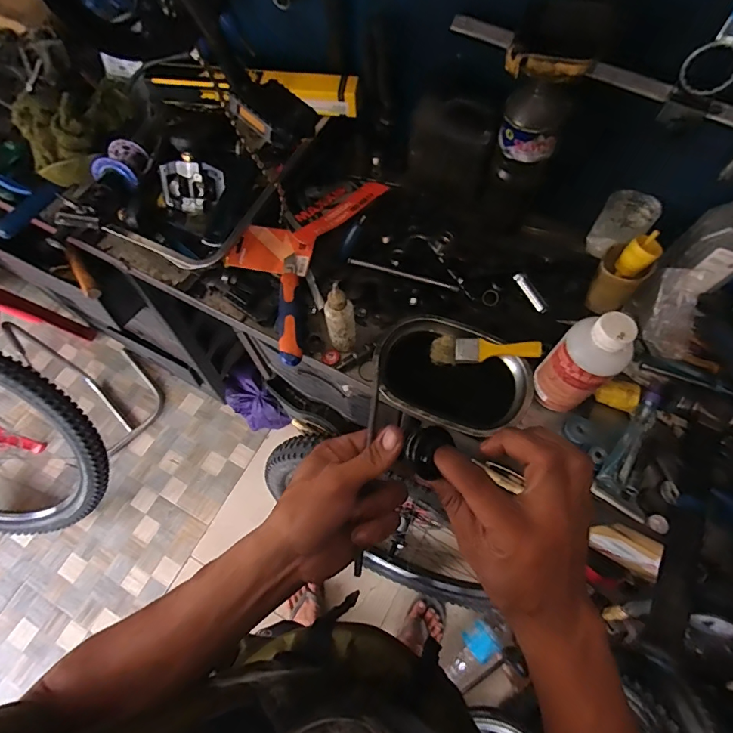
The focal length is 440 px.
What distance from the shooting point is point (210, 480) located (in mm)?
1465

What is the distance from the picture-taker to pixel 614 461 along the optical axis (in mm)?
558

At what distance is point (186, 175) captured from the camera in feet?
2.221

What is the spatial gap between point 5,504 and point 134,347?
67.5 cm

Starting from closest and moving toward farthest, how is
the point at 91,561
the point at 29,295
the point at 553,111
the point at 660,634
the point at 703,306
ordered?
the point at 660,634 < the point at 553,111 < the point at 703,306 < the point at 91,561 < the point at 29,295

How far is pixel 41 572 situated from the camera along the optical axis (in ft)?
4.441

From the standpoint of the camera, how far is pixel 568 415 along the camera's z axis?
627 mm

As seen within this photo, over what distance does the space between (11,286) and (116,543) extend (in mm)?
1144

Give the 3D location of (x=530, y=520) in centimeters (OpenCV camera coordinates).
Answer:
(9.9, 9.3, 26.7)

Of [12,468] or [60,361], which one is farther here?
[60,361]

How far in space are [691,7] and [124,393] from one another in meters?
1.760

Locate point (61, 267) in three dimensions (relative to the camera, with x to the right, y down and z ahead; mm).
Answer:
(-720, -235, 1047)

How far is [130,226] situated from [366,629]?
646mm

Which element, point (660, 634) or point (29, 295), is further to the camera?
point (29, 295)

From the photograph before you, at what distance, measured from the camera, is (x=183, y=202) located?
0.698 m

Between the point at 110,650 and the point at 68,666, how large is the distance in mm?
33

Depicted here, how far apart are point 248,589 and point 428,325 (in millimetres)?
440

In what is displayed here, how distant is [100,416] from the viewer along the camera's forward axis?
5.213ft

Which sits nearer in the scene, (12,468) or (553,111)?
(553,111)

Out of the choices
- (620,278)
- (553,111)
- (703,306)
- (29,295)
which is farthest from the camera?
(29,295)

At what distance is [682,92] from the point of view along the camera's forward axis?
1.671ft

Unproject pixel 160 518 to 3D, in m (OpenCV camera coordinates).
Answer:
(-0.664, 0.491, 1.429)

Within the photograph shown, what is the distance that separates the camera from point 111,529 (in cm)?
141.2
